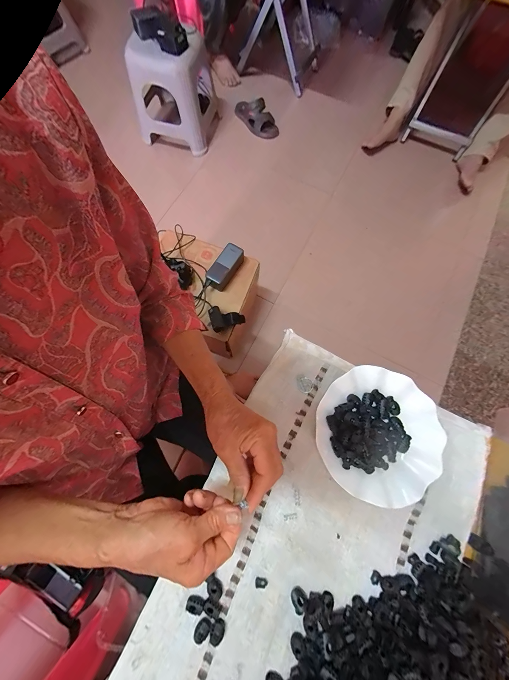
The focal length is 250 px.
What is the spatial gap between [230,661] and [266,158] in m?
1.88

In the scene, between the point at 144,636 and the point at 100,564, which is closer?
the point at 100,564

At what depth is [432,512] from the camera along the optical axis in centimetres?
35.2

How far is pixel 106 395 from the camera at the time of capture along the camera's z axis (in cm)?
29.9

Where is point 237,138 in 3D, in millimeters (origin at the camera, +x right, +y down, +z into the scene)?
(-106, -1240, 1520)

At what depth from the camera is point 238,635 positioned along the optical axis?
1.015 ft

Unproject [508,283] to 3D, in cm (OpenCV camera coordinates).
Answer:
(104.7, -23.2, 101.8)

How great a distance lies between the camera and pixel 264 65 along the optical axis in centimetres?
124.4

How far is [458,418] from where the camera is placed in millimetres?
395

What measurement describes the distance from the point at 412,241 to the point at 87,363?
4.940 ft

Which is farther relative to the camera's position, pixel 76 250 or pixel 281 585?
pixel 281 585

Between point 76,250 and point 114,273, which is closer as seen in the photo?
point 76,250

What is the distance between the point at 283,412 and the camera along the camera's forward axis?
0.38 meters

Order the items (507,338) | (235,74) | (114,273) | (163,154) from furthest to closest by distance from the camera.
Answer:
(163,154), (235,74), (507,338), (114,273)

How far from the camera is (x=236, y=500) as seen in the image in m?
0.28

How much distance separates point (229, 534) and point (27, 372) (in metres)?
0.25

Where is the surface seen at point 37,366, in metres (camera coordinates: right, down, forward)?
(-0.191, 0.023, 0.217)

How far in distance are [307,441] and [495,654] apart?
32.8 centimetres

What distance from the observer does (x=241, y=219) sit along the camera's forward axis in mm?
1801

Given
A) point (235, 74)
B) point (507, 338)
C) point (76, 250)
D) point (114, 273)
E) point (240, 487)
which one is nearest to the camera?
point (76, 250)

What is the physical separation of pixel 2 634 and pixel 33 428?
0.91 m

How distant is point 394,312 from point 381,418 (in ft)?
3.88

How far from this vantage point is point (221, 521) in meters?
0.26
